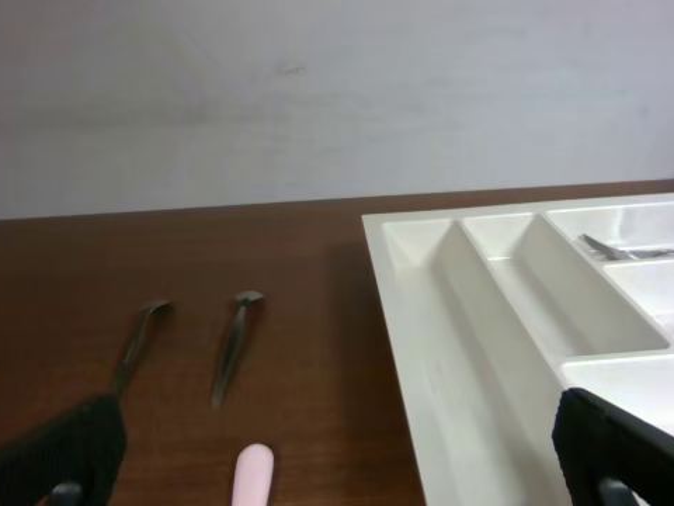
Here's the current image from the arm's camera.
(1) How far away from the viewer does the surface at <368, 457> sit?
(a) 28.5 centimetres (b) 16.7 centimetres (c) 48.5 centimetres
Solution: (a) 28.5 centimetres
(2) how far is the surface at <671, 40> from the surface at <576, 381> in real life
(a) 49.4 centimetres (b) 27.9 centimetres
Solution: (a) 49.4 centimetres
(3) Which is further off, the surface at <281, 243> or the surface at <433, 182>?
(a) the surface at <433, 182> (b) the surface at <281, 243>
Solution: (a) the surface at <433, 182>
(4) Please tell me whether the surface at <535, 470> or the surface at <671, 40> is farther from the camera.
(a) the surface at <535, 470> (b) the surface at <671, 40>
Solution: (b) the surface at <671, 40>
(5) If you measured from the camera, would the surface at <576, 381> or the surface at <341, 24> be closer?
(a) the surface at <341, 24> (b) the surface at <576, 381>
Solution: (b) the surface at <576, 381>
